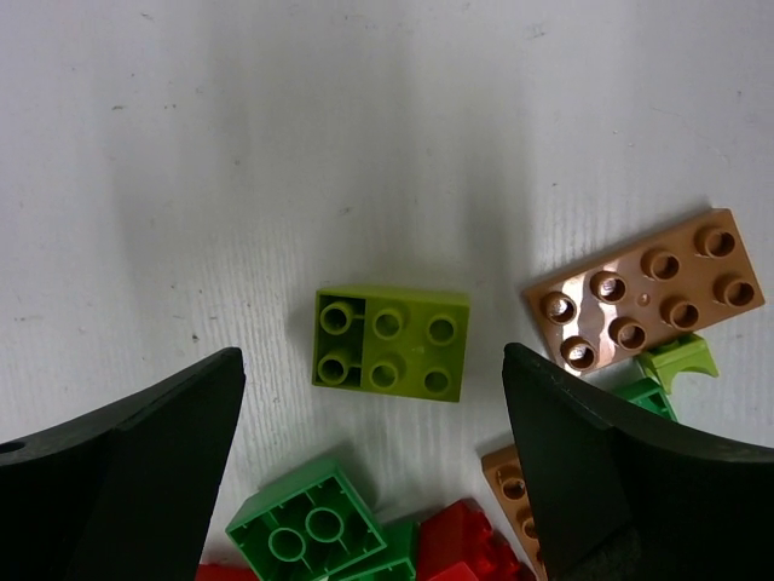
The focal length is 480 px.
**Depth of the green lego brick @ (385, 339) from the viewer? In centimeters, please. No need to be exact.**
15

